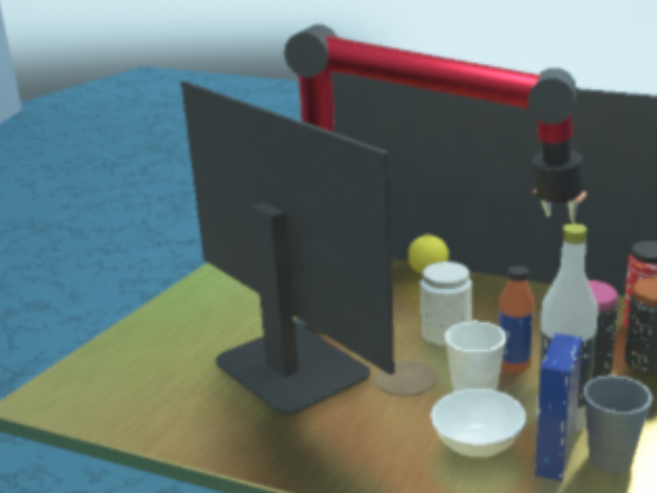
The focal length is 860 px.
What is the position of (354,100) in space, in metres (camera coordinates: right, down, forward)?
(0.061, -0.336, 1.990)

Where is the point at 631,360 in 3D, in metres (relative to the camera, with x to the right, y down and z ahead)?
(0.478, 0.182, 1.308)

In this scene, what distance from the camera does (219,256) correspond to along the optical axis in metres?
1.486

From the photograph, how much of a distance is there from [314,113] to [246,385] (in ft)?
1.518

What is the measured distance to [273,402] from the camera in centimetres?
129.4

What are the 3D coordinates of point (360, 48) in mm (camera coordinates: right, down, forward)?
(52, -319, 1390)

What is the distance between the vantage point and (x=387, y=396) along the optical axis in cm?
130.3

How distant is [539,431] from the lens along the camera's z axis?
3.523ft

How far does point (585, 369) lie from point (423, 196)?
91.3cm

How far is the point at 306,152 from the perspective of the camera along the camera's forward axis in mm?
1172

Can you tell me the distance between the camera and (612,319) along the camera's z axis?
1249 millimetres

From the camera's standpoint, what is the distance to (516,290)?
129.1 cm

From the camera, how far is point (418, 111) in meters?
1.922

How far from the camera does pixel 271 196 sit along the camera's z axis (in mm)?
1284

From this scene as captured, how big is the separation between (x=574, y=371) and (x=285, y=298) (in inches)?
17.96

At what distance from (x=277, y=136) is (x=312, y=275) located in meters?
0.204

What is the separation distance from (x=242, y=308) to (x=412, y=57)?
0.557 metres
